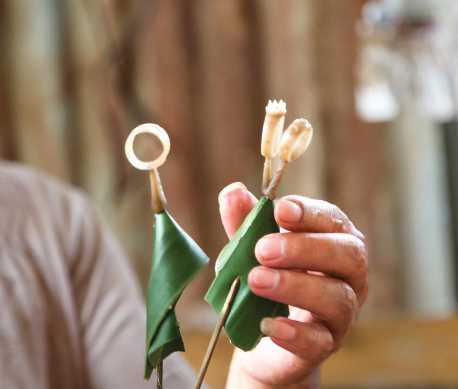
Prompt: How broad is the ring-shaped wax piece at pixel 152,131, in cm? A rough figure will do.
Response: 2

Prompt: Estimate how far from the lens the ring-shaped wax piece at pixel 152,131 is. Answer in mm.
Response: 329

